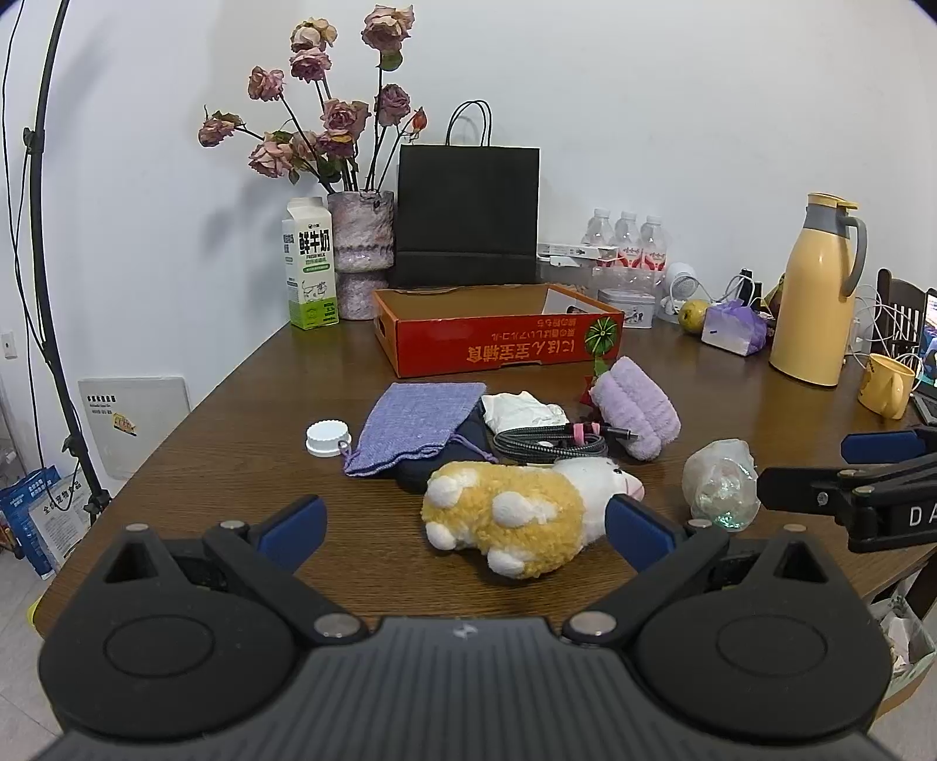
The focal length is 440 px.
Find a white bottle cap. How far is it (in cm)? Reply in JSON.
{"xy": [327, 437], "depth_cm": 36.2}
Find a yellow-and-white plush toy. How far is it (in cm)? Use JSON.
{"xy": [532, 518], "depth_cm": 21.1}
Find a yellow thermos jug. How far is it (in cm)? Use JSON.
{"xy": [821, 278], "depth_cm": 50.3}
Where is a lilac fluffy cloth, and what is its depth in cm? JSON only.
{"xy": [632, 403], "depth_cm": 35.9}
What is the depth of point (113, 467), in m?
1.005
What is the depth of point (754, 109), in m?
0.731
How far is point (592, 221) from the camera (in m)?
0.843
